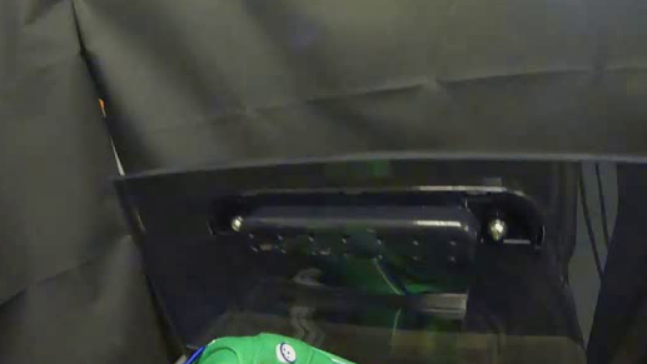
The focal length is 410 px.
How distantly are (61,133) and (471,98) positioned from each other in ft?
2.249

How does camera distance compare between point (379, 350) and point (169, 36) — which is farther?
point (169, 36)

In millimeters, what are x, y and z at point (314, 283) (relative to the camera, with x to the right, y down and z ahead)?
(-5, 78, 269)

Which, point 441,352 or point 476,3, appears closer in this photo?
point 441,352

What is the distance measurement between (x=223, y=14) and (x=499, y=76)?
476 millimetres

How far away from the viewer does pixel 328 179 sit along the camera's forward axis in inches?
8.84

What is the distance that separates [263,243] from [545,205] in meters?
0.171

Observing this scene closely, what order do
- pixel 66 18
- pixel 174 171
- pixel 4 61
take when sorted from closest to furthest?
pixel 174 171 < pixel 4 61 < pixel 66 18

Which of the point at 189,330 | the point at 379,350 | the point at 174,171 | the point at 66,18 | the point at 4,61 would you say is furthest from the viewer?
the point at 66,18

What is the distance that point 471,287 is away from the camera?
0.759ft

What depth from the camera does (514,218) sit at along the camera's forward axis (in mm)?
201

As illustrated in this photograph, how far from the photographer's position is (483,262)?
22.0 centimetres

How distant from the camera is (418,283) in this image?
24.2 cm

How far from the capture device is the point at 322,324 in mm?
292

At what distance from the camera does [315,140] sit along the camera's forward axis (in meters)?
0.702

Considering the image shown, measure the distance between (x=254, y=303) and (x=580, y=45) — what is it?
68.4 centimetres

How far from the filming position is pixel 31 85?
534mm

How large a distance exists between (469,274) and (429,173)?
78 millimetres

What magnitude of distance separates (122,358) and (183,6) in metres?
0.746

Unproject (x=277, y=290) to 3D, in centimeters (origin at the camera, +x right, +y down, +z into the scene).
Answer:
(-3.2, 9.0, 28.4)

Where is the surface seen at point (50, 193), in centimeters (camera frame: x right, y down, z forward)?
(-44.6, 1.7, 56.8)

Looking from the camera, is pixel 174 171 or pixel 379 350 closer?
pixel 174 171

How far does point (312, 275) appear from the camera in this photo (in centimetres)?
26.5
